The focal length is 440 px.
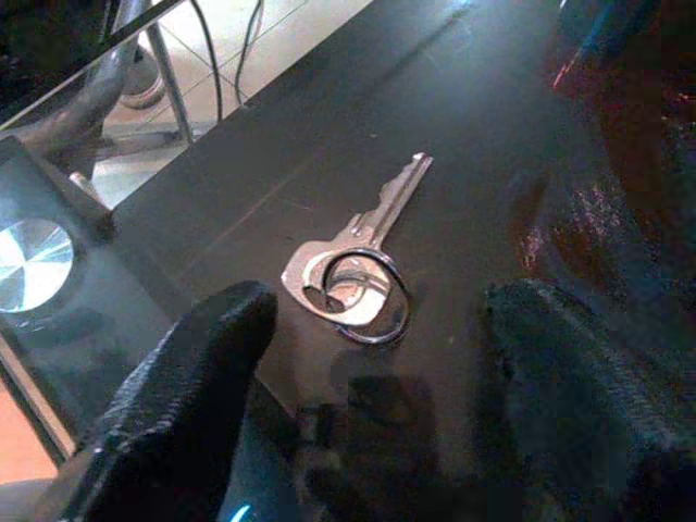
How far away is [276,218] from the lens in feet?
0.527

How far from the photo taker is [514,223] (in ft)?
0.489

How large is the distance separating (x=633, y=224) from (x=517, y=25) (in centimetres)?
11.2

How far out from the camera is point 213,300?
0.089 meters

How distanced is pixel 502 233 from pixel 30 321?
0.485 ft

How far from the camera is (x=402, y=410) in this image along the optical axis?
0.119 metres

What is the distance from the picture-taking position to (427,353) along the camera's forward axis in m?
0.124

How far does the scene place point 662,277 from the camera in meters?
0.136

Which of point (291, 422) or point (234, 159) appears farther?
point (234, 159)

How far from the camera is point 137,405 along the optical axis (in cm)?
6.1

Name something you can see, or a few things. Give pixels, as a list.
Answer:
- keys [355, 263]

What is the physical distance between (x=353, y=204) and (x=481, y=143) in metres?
0.057

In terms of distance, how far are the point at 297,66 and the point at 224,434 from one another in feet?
0.546

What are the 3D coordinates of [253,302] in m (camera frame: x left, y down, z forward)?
(0.020, 0.010, 0.095)

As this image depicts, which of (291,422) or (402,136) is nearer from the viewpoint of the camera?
(291,422)

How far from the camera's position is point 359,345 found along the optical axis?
0.417 ft

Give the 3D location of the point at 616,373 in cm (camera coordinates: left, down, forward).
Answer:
(-4.1, 1.8, 6.6)

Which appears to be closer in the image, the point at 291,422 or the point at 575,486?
the point at 575,486
